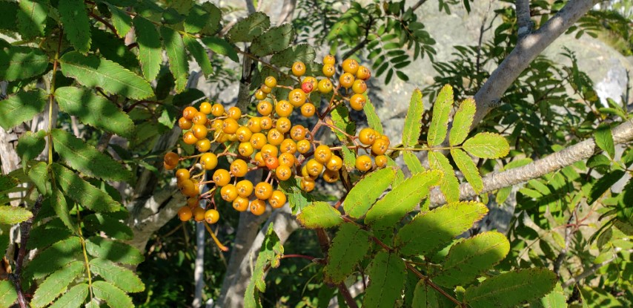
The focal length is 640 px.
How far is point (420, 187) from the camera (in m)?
0.30
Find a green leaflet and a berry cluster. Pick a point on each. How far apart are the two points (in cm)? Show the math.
Green leaflet: pixel (104, 76), depth ≈ 34.4 cm
Berry cluster: pixel (270, 142), depth ≈ 32.3 cm
Gap in the image plane ≈ 9.8 cm
Depth gap = 34.4 - 32.3 = 2.1 cm
Total distance = √(gap in the image plane² + depth gap²) = √(9.8² + 2.1²) = 10.0 cm
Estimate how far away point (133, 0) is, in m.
0.36
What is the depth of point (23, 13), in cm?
32.1
